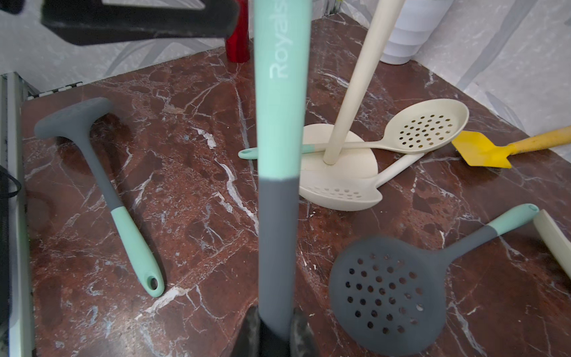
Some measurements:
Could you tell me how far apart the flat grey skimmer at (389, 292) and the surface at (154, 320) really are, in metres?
Close to 0.228 m.

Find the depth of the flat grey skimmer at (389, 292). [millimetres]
I'd estimate 212 mm.

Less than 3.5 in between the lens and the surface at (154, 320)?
No.

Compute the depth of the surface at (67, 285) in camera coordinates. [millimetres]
About 216 mm from the camera.

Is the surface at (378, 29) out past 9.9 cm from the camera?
Yes.

